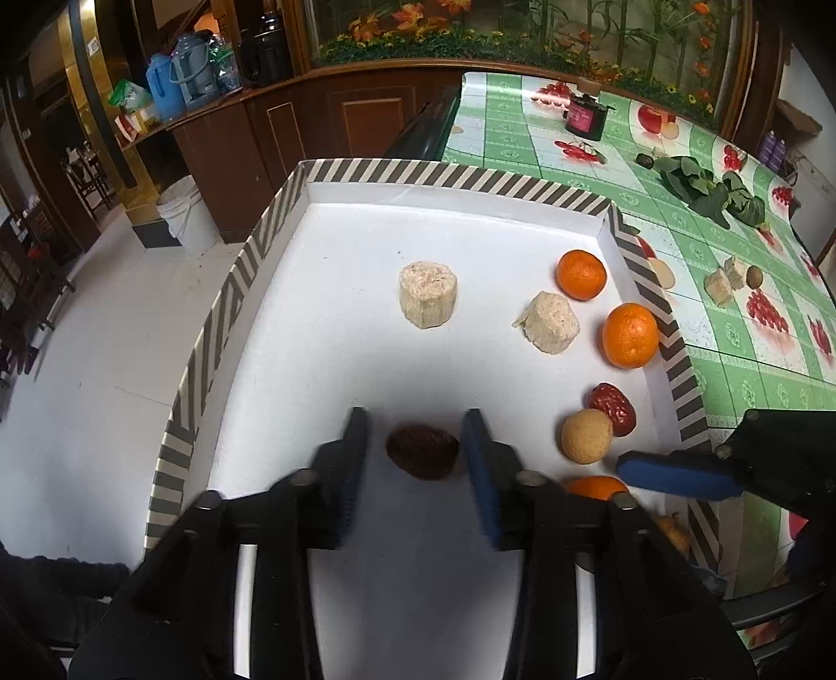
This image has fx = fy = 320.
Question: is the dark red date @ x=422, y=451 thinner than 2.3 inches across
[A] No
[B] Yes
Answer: B

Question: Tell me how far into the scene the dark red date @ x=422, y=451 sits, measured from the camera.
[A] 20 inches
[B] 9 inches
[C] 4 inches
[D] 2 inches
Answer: C

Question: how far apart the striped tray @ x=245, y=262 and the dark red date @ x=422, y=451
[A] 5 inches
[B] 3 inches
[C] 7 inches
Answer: A

